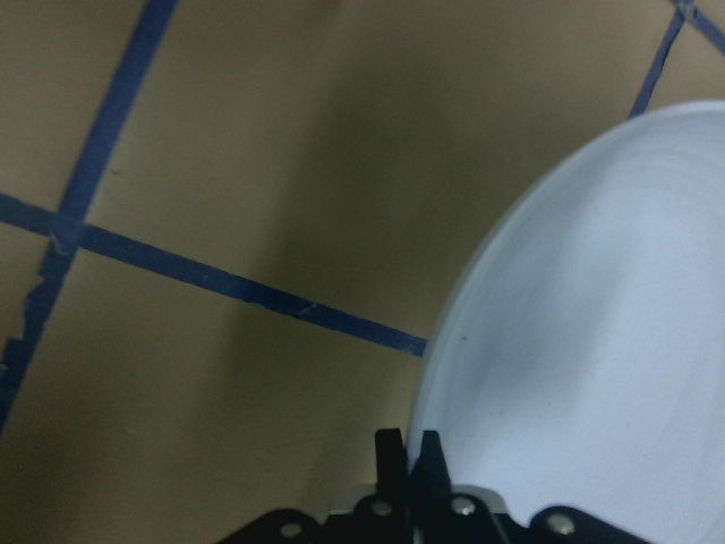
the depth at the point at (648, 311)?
roughly 19.7 cm

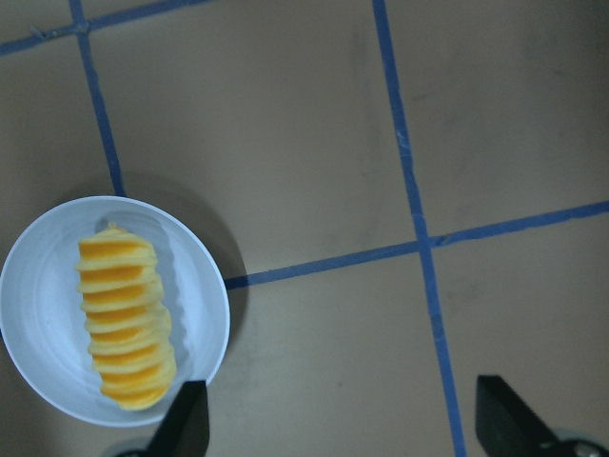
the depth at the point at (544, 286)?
roughly 37.5 cm

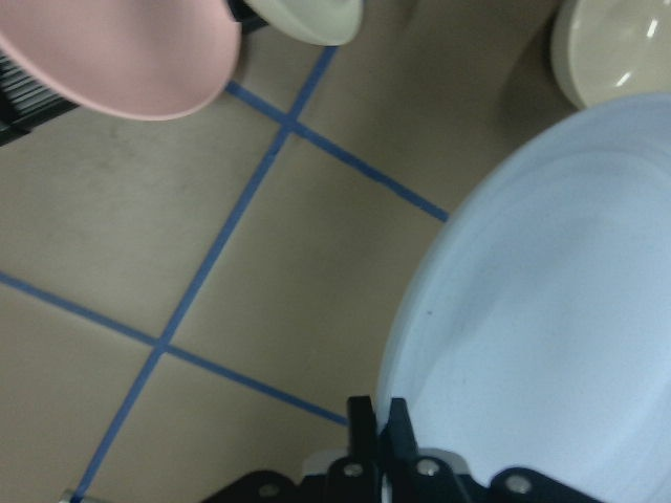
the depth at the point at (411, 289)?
roughly 18.6 cm

